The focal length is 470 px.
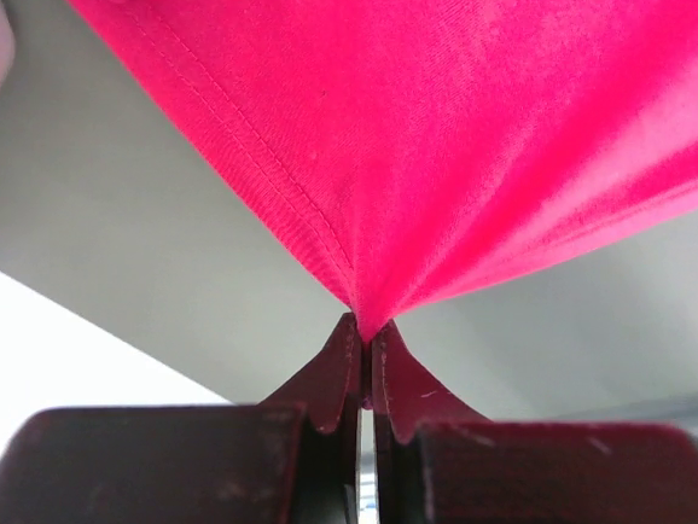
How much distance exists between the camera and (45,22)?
14.7 centimetres

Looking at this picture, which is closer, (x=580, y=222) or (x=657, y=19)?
(x=657, y=19)

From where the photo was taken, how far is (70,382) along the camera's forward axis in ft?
1.09

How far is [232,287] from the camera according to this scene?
9.16 inches

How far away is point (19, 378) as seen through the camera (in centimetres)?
31.1

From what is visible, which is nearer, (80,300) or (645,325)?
(645,325)

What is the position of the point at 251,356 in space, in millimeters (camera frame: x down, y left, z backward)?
(56, 57, -279)

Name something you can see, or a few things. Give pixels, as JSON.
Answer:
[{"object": "hemmed cloth", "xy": [455, 131]}]

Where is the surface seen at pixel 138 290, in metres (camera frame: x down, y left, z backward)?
(0.015, 0.109, -0.247)

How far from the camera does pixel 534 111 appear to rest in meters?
0.14

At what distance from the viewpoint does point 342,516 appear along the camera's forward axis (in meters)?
0.07

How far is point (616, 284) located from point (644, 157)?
0.211 ft

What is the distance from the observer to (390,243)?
136mm

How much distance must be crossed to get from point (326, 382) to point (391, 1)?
0.10 m

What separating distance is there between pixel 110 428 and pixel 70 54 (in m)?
0.16

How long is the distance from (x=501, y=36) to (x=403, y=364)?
0.09 m

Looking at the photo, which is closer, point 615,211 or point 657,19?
point 657,19

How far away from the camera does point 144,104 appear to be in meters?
0.16
